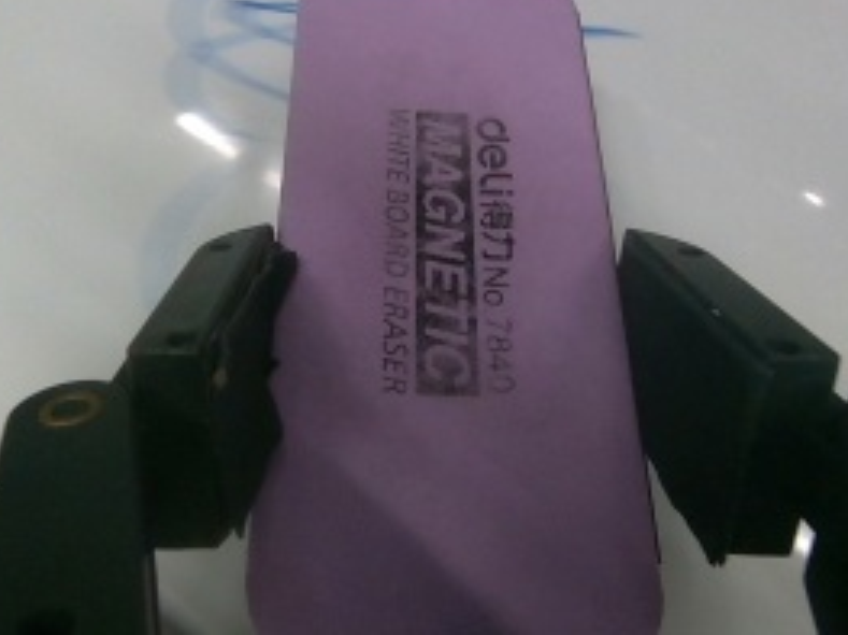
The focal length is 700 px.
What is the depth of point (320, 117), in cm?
9.9
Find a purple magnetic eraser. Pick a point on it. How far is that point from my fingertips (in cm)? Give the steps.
Where the fingertips would meet: at (431, 288), depth ≈ 11.2 cm
Purple magnetic eraser: at (456, 514), depth ≈ 7.8 cm
Forward = object depth - fingertip depth = 7.8 - 11.2 = -3.4 cm
Right of the fingertips ≈ 0.0 cm
Down from the fingertips ≈ 2.3 cm
Straight-line distance = sqrt(forward^2 + right^2 + down^2) = sqrt((-3.4)^2 + 0.0^2 + 2.3^2) = 4.1 cm
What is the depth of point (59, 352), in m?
0.125
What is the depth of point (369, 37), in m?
0.106
